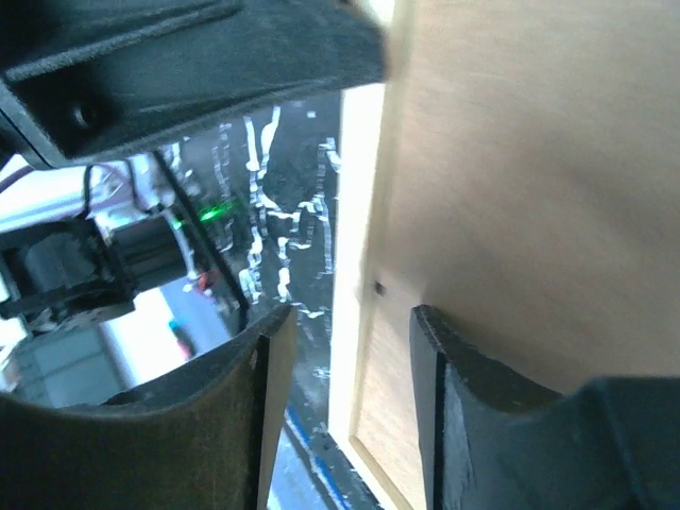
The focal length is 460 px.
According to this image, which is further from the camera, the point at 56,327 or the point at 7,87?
the point at 56,327

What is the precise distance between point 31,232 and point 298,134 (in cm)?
26.7

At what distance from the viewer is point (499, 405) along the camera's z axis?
0.065 m

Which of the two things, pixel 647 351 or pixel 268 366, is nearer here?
pixel 647 351

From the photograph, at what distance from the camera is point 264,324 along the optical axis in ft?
0.410

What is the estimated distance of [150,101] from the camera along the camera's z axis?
0.368ft

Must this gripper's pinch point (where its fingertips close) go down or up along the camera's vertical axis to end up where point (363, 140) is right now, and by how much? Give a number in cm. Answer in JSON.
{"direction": "up", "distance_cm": 5.1}

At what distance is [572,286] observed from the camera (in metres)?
0.098

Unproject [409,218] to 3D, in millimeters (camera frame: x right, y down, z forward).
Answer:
(21, -11, 136)

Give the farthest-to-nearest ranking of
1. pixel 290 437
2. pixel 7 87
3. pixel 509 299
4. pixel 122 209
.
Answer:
pixel 122 209 > pixel 290 437 > pixel 509 299 > pixel 7 87

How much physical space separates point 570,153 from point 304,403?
295 mm

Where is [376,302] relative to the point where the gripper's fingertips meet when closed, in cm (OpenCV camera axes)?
(1.0, -0.2, 2.1)

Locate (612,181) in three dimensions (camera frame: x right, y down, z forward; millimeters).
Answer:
(51, -14, 82)

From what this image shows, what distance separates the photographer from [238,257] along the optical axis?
338 millimetres

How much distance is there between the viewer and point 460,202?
0.117 m

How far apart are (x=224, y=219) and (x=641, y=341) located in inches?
11.23

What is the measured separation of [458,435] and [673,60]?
0.223 ft

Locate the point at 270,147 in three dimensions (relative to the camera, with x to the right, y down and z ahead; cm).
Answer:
(-3.2, -5.1, 22.1)

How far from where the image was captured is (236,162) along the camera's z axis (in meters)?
0.267

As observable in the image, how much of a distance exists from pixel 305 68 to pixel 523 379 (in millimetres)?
82

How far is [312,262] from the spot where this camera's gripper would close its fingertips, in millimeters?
83

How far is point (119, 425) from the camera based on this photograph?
1.90 inches

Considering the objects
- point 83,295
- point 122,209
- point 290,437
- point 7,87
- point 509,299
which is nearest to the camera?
point 7,87

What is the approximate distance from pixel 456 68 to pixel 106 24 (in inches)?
2.92

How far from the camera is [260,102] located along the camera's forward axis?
112 mm

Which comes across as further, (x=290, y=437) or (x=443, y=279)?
(x=290, y=437)

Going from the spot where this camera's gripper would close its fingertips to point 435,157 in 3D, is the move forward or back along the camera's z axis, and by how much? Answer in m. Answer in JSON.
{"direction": "back", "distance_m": 0.031}
